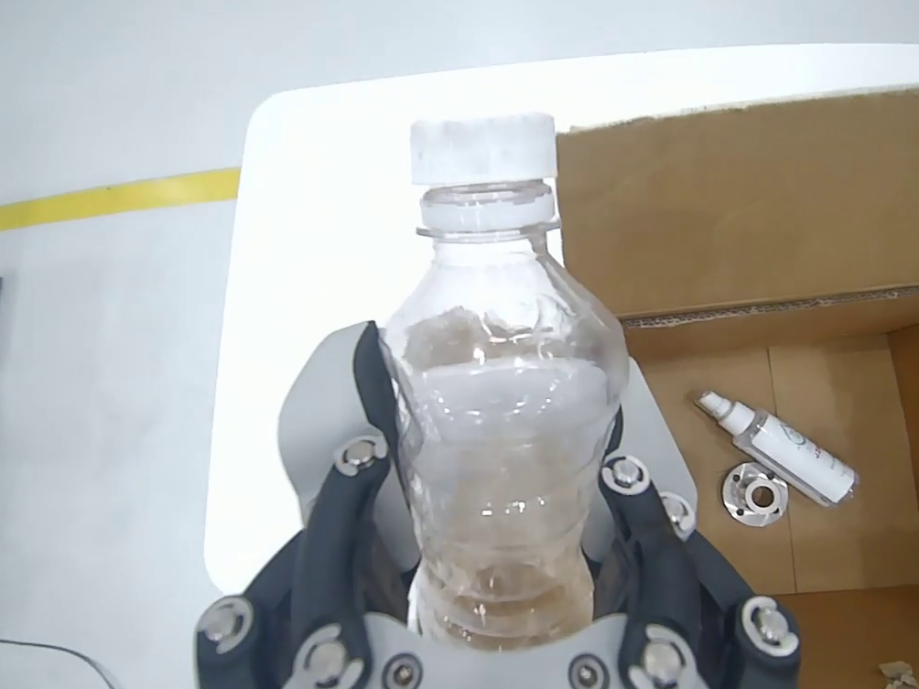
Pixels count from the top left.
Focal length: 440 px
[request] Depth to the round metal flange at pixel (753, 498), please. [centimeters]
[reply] 37.9
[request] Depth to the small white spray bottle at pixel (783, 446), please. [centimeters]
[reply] 35.7
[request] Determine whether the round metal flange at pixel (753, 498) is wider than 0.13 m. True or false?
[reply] False.
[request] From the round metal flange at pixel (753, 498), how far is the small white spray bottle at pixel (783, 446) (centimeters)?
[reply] 5.6
